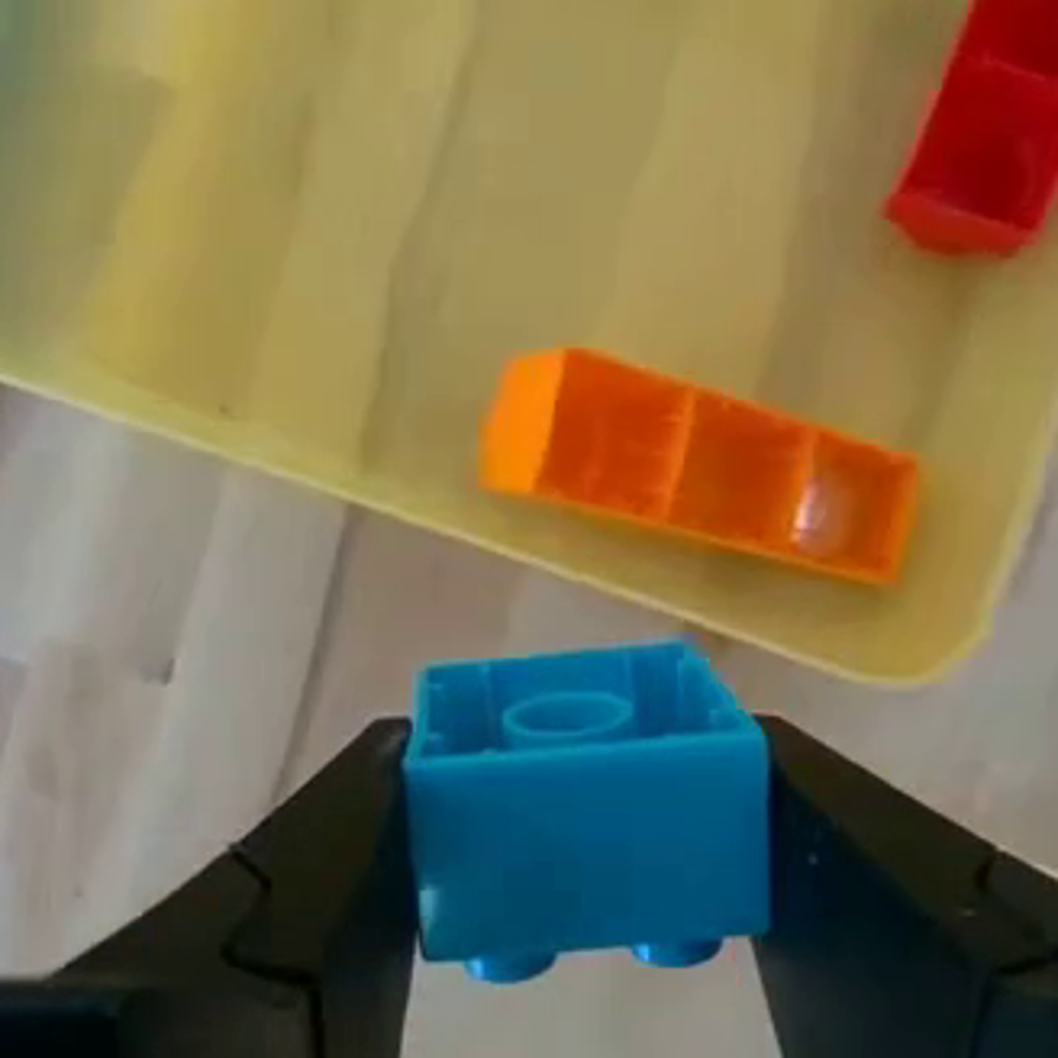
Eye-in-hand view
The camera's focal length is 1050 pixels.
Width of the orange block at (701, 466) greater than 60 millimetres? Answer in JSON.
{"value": false}
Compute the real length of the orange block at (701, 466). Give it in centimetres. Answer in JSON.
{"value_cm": 9.9}
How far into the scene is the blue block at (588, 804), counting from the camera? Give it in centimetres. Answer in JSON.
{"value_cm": 8.9}
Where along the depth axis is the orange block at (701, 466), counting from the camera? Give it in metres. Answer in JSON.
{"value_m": 0.226}
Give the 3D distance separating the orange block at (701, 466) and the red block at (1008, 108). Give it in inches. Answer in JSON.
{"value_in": 4.0}
